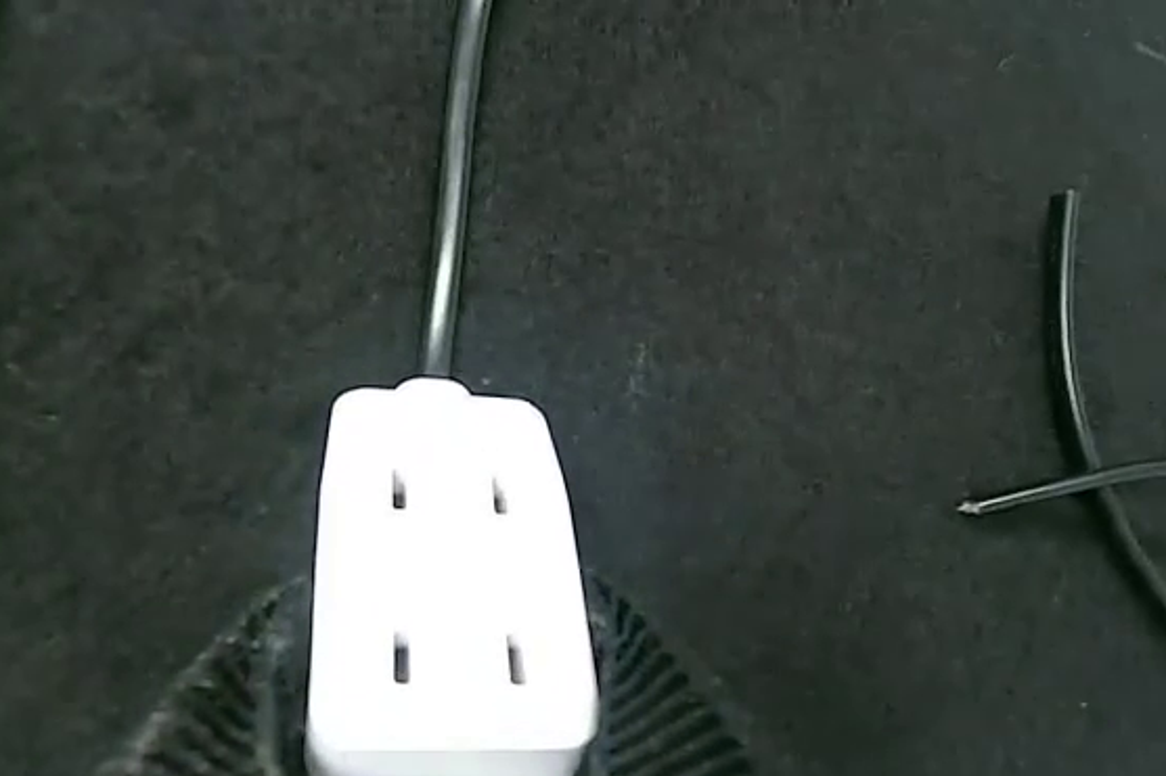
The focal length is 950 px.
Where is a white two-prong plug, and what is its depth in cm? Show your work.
Location: (451, 674)
Edges: (315, 595), (583, 595)
Size in pixels = 583 - 315 = 268 px
True size ≈ 3.0 cm
Depth = focal length * true size / size in pixels = 950 * 3.0 / 268 = 10.6 cm
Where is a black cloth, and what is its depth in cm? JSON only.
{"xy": [756, 256], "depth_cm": 16.5}
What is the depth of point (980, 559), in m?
0.17
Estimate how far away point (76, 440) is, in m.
0.12
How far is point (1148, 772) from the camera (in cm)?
17.9
